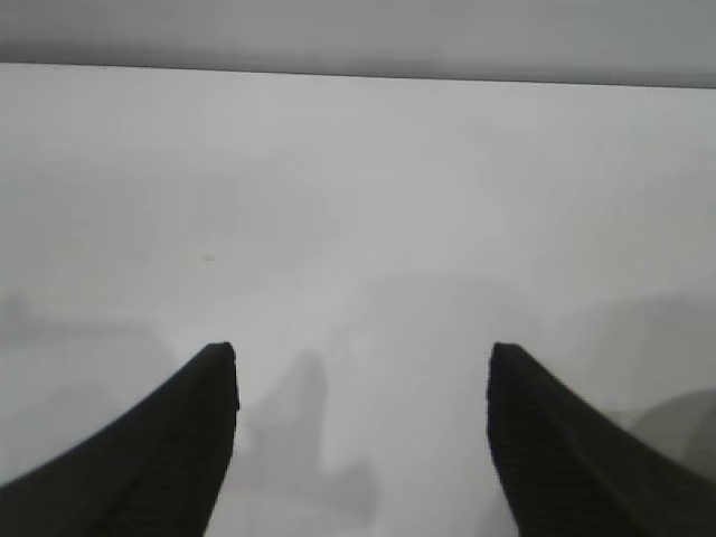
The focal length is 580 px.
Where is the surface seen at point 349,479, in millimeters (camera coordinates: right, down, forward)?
(-7, 95, 244)

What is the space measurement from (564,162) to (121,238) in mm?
249

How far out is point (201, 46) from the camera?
0.954 ft

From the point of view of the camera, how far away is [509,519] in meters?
0.26

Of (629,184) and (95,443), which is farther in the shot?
(629,184)

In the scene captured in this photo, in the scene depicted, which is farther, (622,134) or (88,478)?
(622,134)

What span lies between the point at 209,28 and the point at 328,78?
6.5 cm

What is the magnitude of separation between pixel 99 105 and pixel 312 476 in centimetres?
18.7

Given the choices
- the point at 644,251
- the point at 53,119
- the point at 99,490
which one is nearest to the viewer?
the point at 99,490

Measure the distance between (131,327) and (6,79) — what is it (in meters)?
0.12

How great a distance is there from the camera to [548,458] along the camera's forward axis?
3.62 inches

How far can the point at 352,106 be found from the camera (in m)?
0.31

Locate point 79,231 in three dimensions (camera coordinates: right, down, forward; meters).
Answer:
(-0.118, -0.009, 0.240)

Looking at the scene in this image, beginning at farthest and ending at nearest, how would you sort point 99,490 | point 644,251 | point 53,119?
point 644,251 → point 53,119 → point 99,490

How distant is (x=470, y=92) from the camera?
1.118 ft

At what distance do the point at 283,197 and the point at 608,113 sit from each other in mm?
228

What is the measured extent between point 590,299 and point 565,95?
13.4 cm

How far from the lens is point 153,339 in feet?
0.77

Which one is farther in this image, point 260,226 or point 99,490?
point 260,226

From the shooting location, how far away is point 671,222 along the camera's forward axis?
0.36 meters

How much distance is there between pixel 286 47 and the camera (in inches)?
11.97

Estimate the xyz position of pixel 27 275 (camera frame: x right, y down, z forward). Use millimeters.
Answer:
(-132, 9, 228)

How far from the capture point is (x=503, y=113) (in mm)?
344
